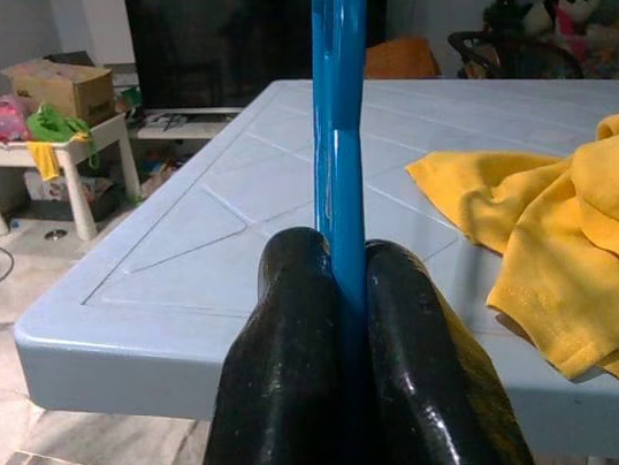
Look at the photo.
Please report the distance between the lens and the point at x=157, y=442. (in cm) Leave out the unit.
102.8
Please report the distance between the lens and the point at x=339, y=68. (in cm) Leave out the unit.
8.2
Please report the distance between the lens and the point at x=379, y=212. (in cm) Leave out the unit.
35.0
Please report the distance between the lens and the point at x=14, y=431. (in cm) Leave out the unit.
107.1
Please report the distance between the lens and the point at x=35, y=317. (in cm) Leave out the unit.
23.1
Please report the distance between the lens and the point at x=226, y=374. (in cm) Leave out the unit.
6.5
